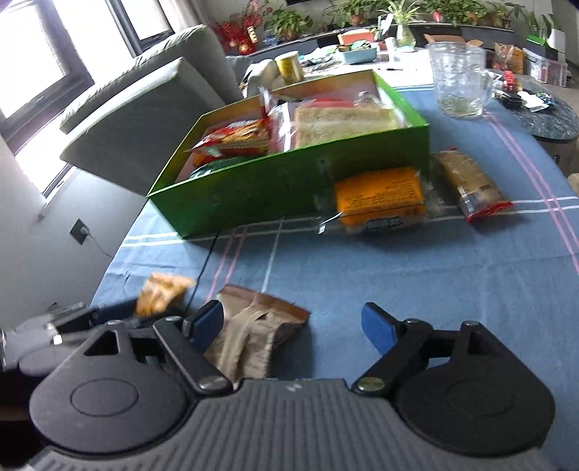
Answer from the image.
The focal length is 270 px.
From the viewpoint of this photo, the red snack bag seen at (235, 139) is 25 cm away.
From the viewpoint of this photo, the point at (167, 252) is 28 cm away.
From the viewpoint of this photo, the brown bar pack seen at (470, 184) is 19 cm away.
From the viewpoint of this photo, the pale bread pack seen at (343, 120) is 23 cm away.
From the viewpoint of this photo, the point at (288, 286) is 21 cm away.
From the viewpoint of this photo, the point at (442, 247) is 18 cm away.
